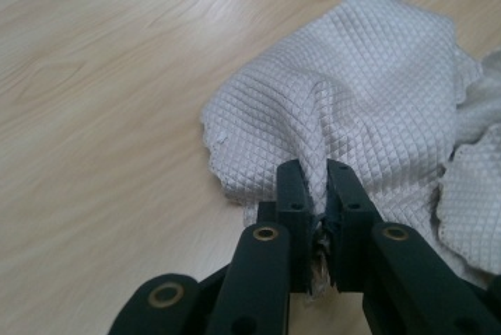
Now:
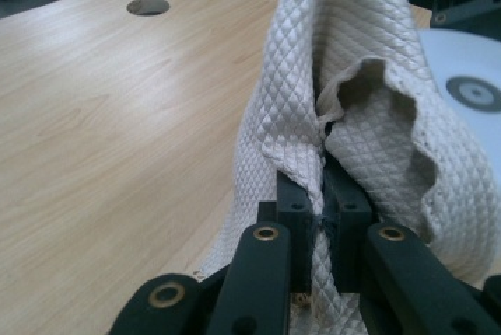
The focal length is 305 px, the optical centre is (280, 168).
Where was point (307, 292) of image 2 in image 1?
on the gripper
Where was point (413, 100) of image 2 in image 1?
moved
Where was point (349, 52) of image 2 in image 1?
out of view
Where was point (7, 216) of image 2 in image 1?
[127, 143]
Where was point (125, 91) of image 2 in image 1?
out of view
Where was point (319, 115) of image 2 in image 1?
moved
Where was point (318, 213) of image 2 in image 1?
moved
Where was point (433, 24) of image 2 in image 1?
out of view
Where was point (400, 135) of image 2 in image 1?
moved
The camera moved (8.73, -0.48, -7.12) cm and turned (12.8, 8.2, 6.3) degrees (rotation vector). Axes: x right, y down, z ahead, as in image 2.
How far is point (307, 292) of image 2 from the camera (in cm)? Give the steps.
Match in image 1: it moves with the camera, so can't triangulate
Estimated depth ≈ 8.1 cm
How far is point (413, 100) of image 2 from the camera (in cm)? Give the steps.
Match in image 1: it moved, so can't triangulate
Estimated depth ≈ 7.6 cm
